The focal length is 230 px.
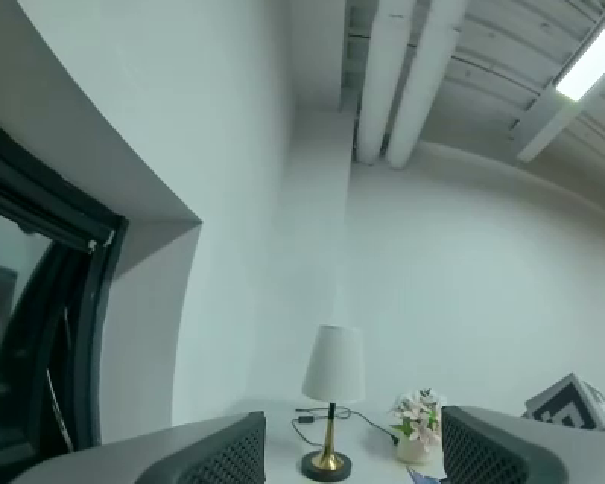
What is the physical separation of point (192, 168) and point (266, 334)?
0.79 metres

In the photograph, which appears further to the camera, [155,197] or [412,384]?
[412,384]

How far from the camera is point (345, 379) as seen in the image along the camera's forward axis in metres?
0.43

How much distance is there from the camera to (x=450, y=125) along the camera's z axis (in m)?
1.54

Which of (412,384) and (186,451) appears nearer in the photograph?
(186,451)

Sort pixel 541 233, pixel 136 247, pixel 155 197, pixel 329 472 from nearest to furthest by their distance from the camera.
pixel 329 472 < pixel 155 197 < pixel 136 247 < pixel 541 233

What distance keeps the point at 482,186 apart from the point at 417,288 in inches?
39.90

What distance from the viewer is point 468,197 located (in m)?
1.41

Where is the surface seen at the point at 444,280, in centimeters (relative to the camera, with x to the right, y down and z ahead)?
(85.4, 21.1, 120.3)

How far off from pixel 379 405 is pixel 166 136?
4.180 ft

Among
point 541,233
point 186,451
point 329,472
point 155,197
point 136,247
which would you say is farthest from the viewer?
point 541,233

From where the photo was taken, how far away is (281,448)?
49.2 cm

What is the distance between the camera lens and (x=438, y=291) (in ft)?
3.89

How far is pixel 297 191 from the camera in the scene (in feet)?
4.39

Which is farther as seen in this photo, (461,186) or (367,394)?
(461,186)

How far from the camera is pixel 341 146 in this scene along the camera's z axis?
4.739 ft

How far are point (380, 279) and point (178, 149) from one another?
3.732ft

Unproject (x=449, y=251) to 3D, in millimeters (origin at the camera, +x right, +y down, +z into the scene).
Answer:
(919, 33, 1271)

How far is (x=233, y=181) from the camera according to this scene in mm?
780

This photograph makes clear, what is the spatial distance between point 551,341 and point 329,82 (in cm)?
230.3

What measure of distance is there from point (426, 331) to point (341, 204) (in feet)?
2.86

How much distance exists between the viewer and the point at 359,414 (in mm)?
769

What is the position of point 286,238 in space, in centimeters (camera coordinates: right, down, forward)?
(-8.4, -2.1, 123.0)
